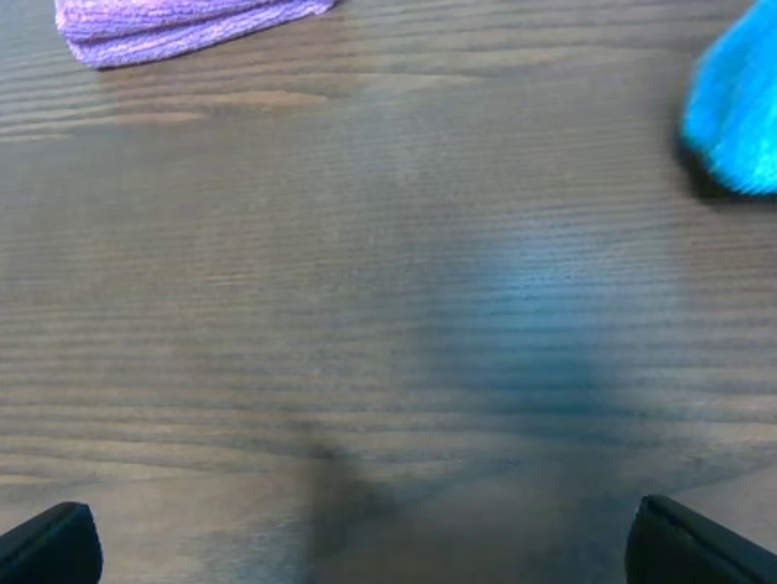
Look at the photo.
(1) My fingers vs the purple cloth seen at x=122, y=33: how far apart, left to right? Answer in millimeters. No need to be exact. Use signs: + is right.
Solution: -120
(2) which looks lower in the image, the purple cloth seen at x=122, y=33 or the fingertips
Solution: the fingertips
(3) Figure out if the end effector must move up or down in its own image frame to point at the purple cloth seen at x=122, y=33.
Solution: up
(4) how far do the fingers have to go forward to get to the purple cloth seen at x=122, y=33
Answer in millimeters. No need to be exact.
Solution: 267
